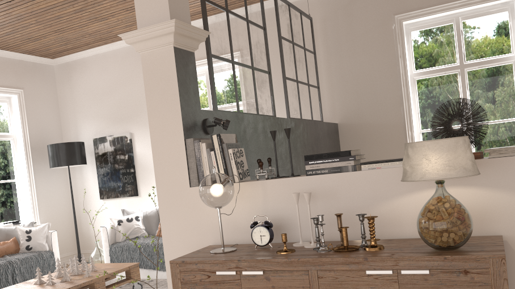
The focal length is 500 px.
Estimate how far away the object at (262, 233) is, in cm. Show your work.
Endpoints: (262, 214), (262, 246)
Actual span ≈ 15.8 cm
Span in pixels = 246 - 214 = 32 px
Distance from the camera = focal length × actual span / span in pixels = 500 × 15.8 / 32 = 246.9 cm
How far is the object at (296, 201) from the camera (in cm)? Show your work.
Endpoints: (299, 192), (299, 246)
Actual span ≈ 26.4 cm
Span in pixels = 246 - 192 = 54 px
Distance from the camera = focal length × actual span / span in pixels = 500 × 26.4 / 54 = 244.4 cm
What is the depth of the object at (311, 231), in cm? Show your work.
Endpoints: (308, 192), (309, 248)
Actual span ≈ 26.2 cm
Span in pixels = √((309 - 308)² + (248 - 192)²) = 56 px
Distance from the camera = focal length × actual span / span in pixels = 500 × 26.2 / 56 = 233.9 cm
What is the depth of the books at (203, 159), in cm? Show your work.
Endpoints: (194, 140), (198, 184)
Actual span ≈ 25.4 cm
Span in pixels = √((198 - 194)² + (184 - 140)²) = 44 px
Distance from the camera = focal length × actual span / span in pixels = 500 × 25.4 / 44 = 288.6 cm
